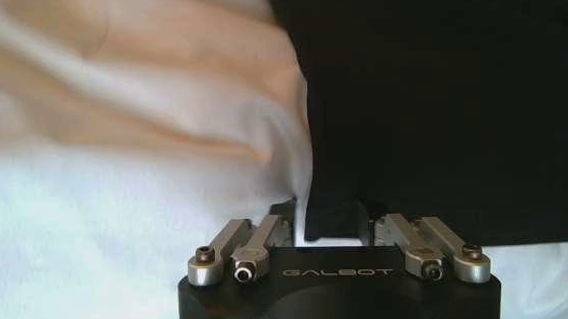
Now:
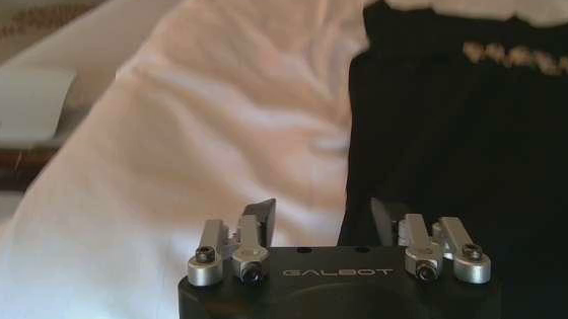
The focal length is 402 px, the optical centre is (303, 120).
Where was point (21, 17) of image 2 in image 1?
out of view
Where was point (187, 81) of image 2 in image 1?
out of view
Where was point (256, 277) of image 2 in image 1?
moved
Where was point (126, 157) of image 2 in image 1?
out of view
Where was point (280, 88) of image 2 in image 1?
out of view
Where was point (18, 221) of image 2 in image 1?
out of view
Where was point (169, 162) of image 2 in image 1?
out of view
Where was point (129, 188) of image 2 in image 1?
out of view
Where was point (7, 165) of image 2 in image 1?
out of view
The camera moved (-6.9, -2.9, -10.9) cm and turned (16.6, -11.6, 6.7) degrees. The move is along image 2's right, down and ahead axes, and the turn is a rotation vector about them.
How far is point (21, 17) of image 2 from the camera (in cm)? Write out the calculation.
Same point in image 1: out of view, so can't triangulate
Estimated depth ≈ 256.0 cm
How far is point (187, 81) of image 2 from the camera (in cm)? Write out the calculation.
Same point in image 1: out of view, so can't triangulate
Estimated depth ≈ 42.8 cm
